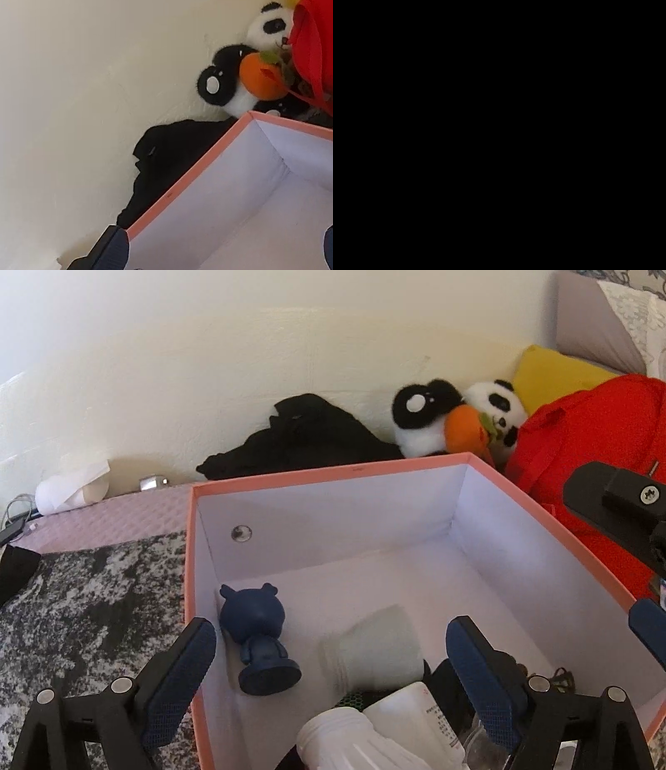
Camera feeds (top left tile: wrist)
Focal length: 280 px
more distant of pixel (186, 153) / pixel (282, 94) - pixel (186, 153)
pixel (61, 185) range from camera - 697 mm
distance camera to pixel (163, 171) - 671 mm
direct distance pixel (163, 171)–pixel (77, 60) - 340 mm
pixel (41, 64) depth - 629 mm
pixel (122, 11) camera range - 633 mm
